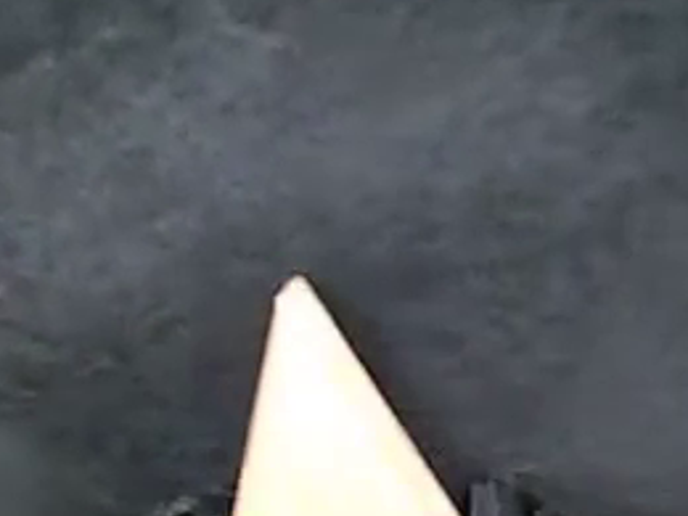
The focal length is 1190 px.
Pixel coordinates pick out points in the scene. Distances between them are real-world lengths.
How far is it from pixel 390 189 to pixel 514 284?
0.014 m

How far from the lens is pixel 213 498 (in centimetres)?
11.7

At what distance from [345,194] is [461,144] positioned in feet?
0.037

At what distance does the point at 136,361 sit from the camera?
0.377 ft

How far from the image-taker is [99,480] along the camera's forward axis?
0.392 feet

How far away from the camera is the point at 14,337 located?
115mm

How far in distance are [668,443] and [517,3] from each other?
0.140ft

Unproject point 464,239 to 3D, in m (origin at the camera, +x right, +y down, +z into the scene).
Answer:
(0.011, -0.002, 0.105)

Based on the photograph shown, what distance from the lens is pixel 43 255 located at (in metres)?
0.113

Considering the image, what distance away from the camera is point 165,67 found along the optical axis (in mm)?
105

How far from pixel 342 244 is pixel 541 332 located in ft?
0.064

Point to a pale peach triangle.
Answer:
[326, 424]

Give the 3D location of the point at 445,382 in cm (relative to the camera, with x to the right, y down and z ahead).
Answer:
(0.9, 1.1, 11.0)

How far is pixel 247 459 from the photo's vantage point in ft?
0.380

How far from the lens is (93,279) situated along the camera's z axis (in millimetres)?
113
